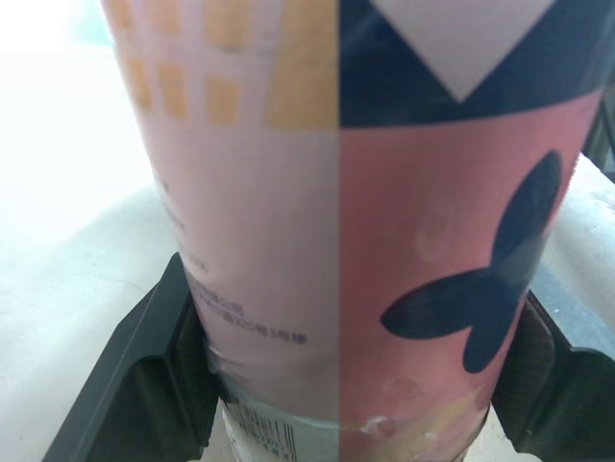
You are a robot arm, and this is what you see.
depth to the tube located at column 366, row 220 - 4.7 cm
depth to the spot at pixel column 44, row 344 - 12.4 cm
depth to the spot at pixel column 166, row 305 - 6.3 cm
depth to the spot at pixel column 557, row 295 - 6.3 cm
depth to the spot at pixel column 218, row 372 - 6.4 cm
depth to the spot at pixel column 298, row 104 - 4.1 cm
